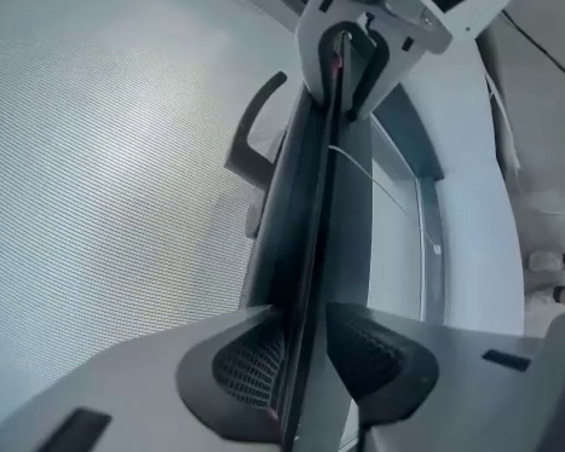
In camera coordinates, the spot at pixel column 415, row 184 has a depth of 70.3 cm.
The camera sees the spot at pixel column 387, row 360 at a depth of 6.1 cm.
Measured in 3D, the distance from the spot at pixel column 293, row 51 to the spot at pixel column 461, row 117 is 57.4 cm.
The spot at pixel column 293, row 51 lies at roughly 27.7 cm from the camera.
The estimated depth of the spot at pixel column 461, row 117 from the camera is 37.6 cm.
When the spot at pixel column 425, row 279 and the spot at pixel column 255, row 301 are compared by camera distance, the farther is the spot at pixel column 425, row 279.
